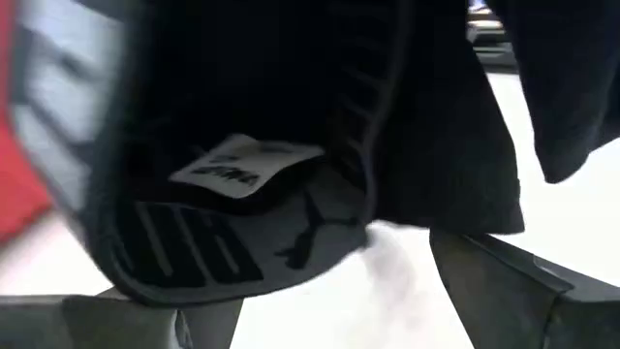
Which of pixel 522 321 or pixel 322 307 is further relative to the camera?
pixel 322 307

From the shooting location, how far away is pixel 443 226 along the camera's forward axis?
0.307ft

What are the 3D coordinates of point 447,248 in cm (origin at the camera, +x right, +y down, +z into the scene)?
(4.1, 2.1, 9.4)

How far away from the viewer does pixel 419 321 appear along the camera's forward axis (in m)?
0.17

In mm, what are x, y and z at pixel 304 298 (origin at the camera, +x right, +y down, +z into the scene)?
(-5, 78, 203)

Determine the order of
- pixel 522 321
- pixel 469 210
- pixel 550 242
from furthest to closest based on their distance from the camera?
pixel 550 242 > pixel 469 210 > pixel 522 321

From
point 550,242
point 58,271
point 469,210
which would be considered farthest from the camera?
point 58,271

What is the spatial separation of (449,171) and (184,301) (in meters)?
0.08

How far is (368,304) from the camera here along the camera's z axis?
18.9 cm

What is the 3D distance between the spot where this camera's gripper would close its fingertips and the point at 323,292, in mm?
108

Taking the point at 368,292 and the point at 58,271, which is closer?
the point at 368,292

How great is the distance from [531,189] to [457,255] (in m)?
0.17

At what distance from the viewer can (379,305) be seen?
0.19m

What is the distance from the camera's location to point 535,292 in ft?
0.20

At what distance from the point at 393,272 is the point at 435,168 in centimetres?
12.5

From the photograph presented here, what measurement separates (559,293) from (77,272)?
0.33m

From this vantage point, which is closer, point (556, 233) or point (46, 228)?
point (556, 233)

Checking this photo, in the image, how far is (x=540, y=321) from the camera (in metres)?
0.06

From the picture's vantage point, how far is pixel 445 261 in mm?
95

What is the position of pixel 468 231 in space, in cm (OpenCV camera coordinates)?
(4.6, 1.6, 9.3)

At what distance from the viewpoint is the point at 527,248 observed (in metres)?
0.19

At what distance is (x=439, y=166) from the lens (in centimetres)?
9.2

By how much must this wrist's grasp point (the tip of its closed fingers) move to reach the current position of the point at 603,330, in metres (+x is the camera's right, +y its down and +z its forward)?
(0.036, 0.005, -0.060)

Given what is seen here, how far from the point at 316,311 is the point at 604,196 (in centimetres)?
19.8

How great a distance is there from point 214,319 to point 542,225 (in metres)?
0.21

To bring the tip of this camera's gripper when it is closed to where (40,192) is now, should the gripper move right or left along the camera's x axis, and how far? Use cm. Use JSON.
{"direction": "left", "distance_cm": 28.5}

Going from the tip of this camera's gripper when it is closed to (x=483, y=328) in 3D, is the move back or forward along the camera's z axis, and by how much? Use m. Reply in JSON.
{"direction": "back", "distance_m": 0.032}
